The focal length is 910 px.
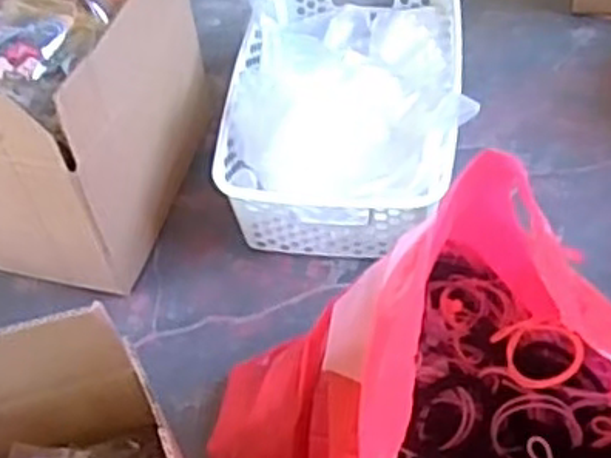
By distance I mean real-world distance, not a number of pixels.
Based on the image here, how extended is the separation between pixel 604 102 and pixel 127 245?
477 millimetres

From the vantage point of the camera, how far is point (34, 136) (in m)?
0.628

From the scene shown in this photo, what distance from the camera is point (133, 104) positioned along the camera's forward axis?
715 mm

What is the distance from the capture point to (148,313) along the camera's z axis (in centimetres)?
76.2

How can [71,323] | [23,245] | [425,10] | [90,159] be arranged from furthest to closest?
[425,10]
[23,245]
[90,159]
[71,323]

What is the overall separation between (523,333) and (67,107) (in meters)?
0.340

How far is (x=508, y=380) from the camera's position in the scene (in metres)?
0.561

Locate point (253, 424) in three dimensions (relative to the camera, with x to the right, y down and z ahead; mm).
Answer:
(-35, 135, 634)

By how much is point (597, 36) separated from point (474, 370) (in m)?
0.503

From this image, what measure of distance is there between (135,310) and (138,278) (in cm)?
3.2

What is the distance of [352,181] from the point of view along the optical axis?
0.794 m

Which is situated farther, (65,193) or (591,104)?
(591,104)

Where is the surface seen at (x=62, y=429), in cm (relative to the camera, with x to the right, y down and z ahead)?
(-14.9, 12.3, 57.4)

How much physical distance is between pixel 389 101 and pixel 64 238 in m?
0.308

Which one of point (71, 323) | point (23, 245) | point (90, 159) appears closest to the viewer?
point (71, 323)

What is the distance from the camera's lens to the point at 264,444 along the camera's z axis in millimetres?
613

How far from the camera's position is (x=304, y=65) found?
849mm

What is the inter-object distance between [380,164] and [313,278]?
0.119 metres

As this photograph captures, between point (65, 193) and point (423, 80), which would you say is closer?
point (65, 193)

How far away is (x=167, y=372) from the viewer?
738 mm

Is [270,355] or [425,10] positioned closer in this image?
[270,355]

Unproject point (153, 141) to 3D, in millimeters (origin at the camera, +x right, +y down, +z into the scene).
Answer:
(-127, -74, 766)

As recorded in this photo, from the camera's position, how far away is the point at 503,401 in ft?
1.860
